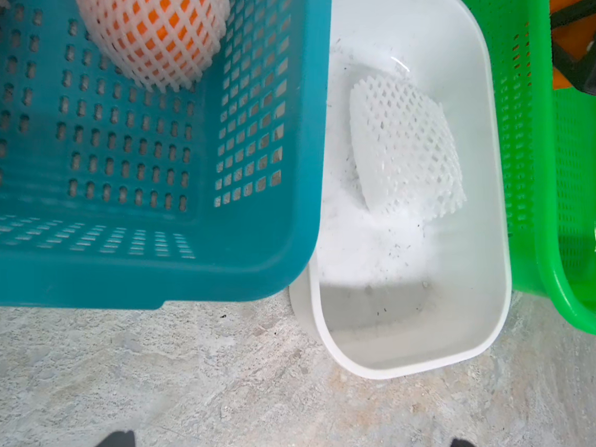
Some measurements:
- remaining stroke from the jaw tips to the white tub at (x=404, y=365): 96 mm
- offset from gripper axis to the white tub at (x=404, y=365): 67 mm to the right / 71 mm down
